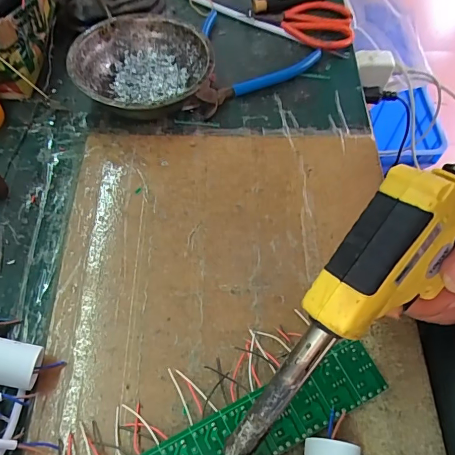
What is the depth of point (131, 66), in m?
0.353
